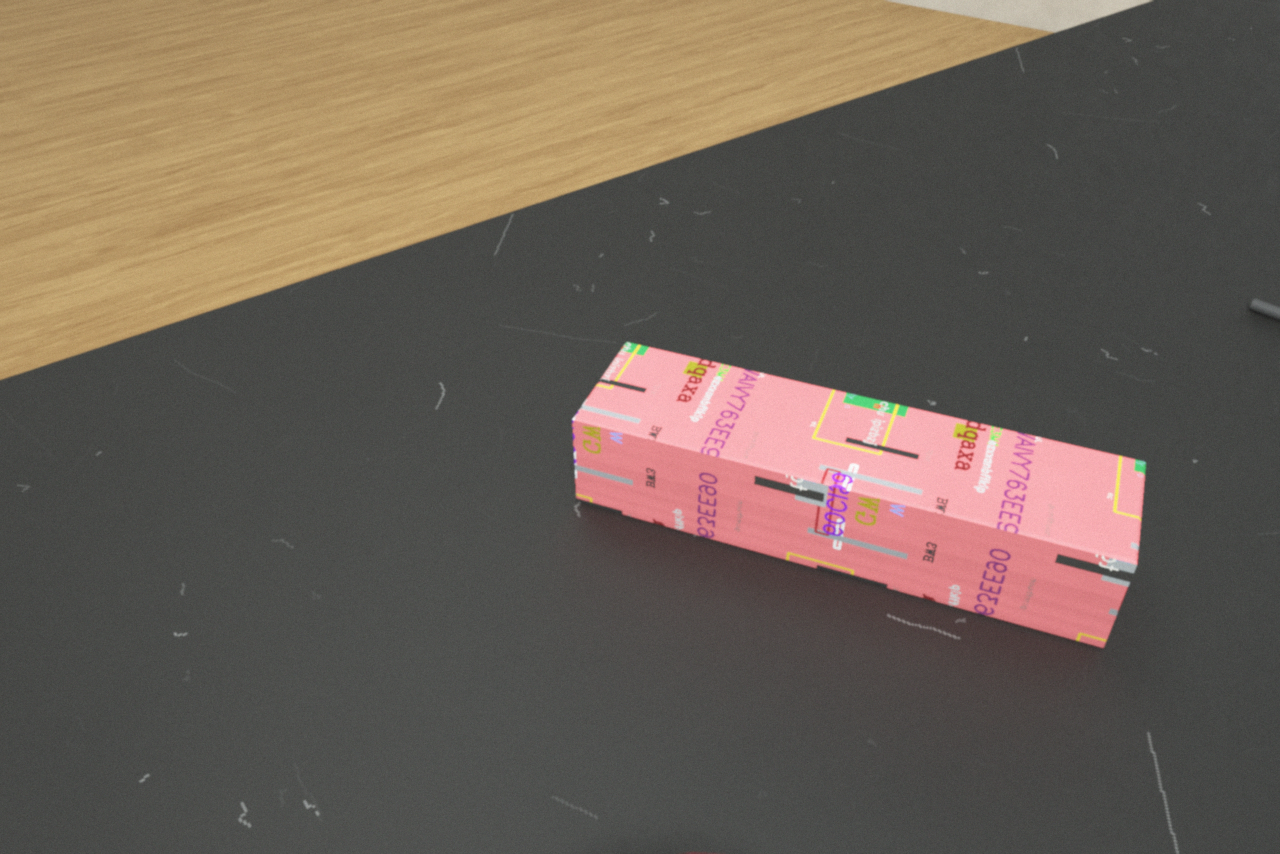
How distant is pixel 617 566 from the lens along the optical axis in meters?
0.356

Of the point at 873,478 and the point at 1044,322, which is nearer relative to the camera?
the point at 873,478

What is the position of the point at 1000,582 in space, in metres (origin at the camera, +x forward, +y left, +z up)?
(0.329, -0.105, -0.045)

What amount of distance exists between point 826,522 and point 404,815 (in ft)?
0.476

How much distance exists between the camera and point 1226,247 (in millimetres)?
502

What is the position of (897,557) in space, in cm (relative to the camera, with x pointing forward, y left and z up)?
(33.9, -7.7, -3.9)

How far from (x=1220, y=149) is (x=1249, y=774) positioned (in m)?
0.384

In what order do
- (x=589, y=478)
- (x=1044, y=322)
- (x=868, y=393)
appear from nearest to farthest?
(x=589, y=478), (x=868, y=393), (x=1044, y=322)

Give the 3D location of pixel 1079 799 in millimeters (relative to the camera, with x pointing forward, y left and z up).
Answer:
(293, -114, -96)

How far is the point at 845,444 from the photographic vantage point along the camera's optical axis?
1.129 ft

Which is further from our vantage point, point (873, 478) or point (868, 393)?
point (868, 393)

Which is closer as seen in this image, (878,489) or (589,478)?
(878,489)

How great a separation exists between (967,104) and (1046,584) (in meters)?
0.371

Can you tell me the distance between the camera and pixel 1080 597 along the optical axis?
1.055 ft

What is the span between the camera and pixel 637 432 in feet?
1.144

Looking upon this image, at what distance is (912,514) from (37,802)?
0.247m

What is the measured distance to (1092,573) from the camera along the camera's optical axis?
0.315 meters

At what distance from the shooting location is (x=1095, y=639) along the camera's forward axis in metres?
0.329

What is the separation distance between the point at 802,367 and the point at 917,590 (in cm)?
11.9

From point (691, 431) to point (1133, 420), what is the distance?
6.84 inches

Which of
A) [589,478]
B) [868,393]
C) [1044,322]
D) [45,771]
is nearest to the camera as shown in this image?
[45,771]

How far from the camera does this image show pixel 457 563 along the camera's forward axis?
35.7 cm

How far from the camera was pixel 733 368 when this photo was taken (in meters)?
0.374
